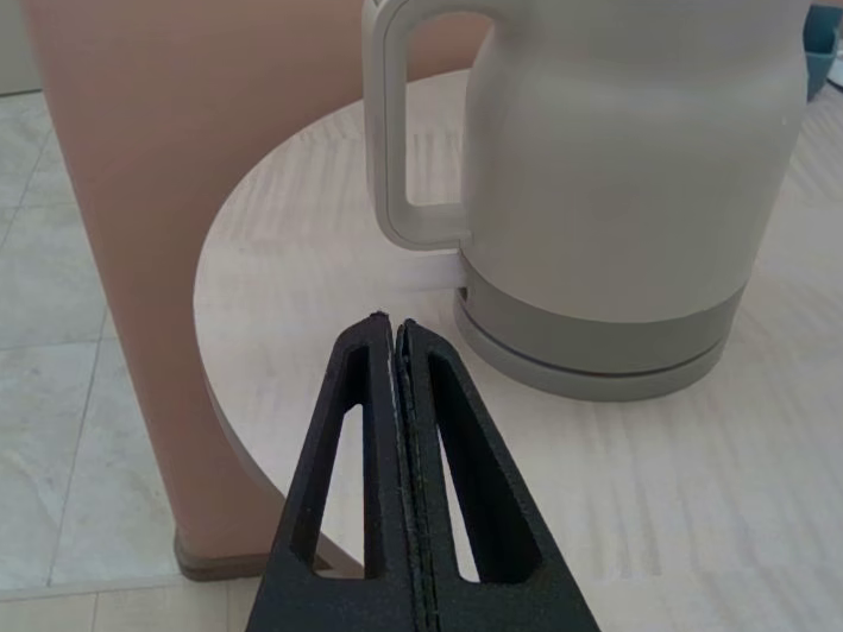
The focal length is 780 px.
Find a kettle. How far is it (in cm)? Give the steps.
Location: (610, 170)
Endpoints: (366, 172), (785, 172)
Apparent span = 785 - 366 = 419 px
Real span ~ 17.8 cm
Distance from the camera = focal length * real span / apparent span = 780 * 17.8 / 419 = 33.1 cm
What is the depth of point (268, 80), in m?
0.710
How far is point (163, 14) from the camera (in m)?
0.664
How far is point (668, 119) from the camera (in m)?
0.294
